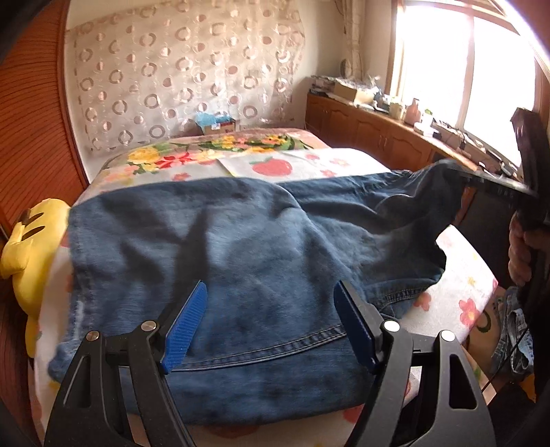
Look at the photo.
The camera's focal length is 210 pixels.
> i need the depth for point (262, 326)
approx. 14.5 cm
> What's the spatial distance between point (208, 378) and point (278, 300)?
approx. 8.0 cm
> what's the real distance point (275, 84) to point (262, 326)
approx. 217.6 cm
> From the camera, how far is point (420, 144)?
approx. 101.3 cm
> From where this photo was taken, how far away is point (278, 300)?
approx. 15.9 cm
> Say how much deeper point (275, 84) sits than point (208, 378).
approx. 159.8 cm
